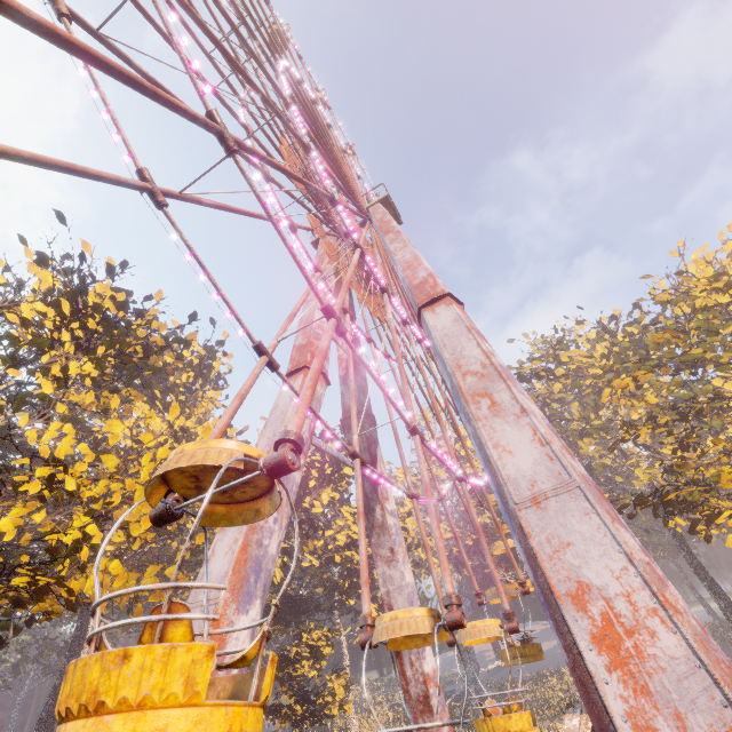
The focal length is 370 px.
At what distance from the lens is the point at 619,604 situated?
13.9 feet

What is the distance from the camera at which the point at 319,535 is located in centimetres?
4334

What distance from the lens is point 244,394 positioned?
7.52m

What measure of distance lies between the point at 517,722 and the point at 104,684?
1122cm

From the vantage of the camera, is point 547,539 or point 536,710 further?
point 536,710

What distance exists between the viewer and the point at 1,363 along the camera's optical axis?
11625mm

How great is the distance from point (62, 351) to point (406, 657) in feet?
56.5

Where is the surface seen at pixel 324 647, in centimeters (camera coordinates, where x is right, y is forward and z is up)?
(-316, 2770, -2134)

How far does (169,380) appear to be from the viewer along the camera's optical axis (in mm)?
40719

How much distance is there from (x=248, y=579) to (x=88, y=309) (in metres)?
11.4

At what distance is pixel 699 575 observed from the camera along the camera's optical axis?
26625mm

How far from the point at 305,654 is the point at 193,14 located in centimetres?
3485

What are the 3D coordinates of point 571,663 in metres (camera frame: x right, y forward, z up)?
(2.47, 4.40, -3.58)

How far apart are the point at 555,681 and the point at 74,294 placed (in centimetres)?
6045

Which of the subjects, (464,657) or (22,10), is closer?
(22,10)

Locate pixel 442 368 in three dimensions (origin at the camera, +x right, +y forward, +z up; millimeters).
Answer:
(2156, 10375, -81)

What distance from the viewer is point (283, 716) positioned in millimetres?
25734

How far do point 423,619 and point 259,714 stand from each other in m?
4.83

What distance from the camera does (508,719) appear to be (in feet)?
31.0

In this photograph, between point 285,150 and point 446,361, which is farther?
point 285,150

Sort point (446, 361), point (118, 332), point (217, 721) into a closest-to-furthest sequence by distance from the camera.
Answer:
point (217, 721)
point (446, 361)
point (118, 332)

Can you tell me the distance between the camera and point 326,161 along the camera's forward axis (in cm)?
1812

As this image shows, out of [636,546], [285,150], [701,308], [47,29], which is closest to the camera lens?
[47,29]
